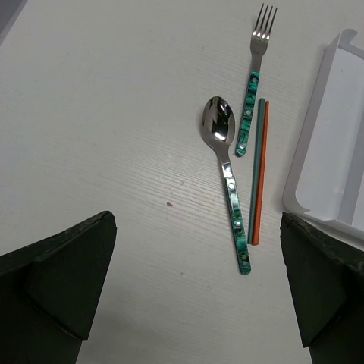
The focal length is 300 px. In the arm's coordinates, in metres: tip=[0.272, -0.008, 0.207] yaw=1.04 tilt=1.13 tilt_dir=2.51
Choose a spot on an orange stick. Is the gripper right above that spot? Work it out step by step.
Orange stick: pixel (262, 174)
Going straight down, the gripper lands at: (164, 238)
Error right in the image ≈ 0.116 m
Error up in the image ≈ 0.081 m
Image right, in the arm's axes = (cos(yaw), sin(yaw)) = (cos(1.04), sin(1.04)) = (0.506, 0.862)
Image up, in the arm's axes = (-sin(yaw), cos(yaw)) = (-0.862, 0.506)
Move = error right × image right + error up × image up = 0.116 × (0.506, 0.862) + 0.081 × (-0.862, 0.506) = (-0.011, 0.141) m
Target = tip + move = (0.272, -0.008) + (-0.011, 0.141) = (0.261, 0.133) m
Length of the move = √((-0.011)² + 0.141²) = 0.141 m
Lined up (within 0.02 m)? 0.141 ≥ 0.02, so no
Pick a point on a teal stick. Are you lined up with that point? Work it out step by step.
Teal stick: pixel (257, 152)
Going straight down, the gripper lands at: (164, 238)
Error right in the image ≈ 0.111 m
Error up in the image ≈ 0.109 m
Image right, in the arm's axes = (cos(yaw), sin(yaw)) = (cos(1.04), sin(1.04)) = (0.506, 0.862)
Image up, in the arm's axes = (-sin(yaw), cos(yaw)) = (-0.862, 0.506)
Move = error right × image right + error up × image up = 0.111 × (0.506, 0.862) + 0.109 × (-0.862, 0.506) = (-0.038, 0.151) m
Target = tip + move = (0.272, -0.008) + (-0.038, 0.151) = (0.234, 0.143) m
Length of the move = √((-0.038)² + 0.151²) = 0.156 m
Lined up (within 0.02 m)? 0.156 ≥ 0.02, so no
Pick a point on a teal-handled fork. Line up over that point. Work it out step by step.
Teal-handled fork: pixel (254, 76)
Going straight down, the gripper lands at: (164, 238)
Error right in the image ≈ 0.108 m
Error up in the image ≈ 0.212 m
Image right, in the arm's axes = (cos(yaw), sin(yaw)) = (cos(1.04), sin(1.04)) = (0.506, 0.862)
Image up, in the arm's axes = (-sin(yaw), cos(yaw)) = (-0.862, 0.506)
Move = error right × image right + error up × image up = 0.108 × (0.506, 0.862) + 0.212 × (-0.862, 0.506) = (-0.128, 0.200) m
Target = tip + move = (0.272, -0.008) + (-0.128, 0.200) = (0.144, 0.192) m
Length of the move = √((-0.128)² + 0.200²) = 0.237 m
Lined up before moving (within 0.02 m)? 0.237 ≥ 0.02, so no
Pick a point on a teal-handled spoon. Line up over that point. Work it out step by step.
Teal-handled spoon: pixel (226, 182)
Going straight down, the gripper lands at: (164, 238)
Error right in the image ≈ 0.070 m
Error up in the image ≈ 0.068 m
Image right, in the arm's axes = (cos(yaw), sin(yaw)) = (cos(1.04), sin(1.04)) = (0.506, 0.862)
Image up, in the arm's axes = (-sin(yaw), cos(yaw)) = (-0.862, 0.506)
Move = error right × image right + error up × image up = 0.070 × (0.506, 0.862) + 0.068 × (-0.862, 0.506) = (-0.023, 0.095) m
Target = tip + move = (0.272, -0.008) + (-0.023, 0.095) = (0.249, 0.087) m
Length of the move = √((-0.023)² + 0.095²) = 0.098 m
Lined up before moving (within 0.02 m)? 0.098 ≥ 0.02, so no
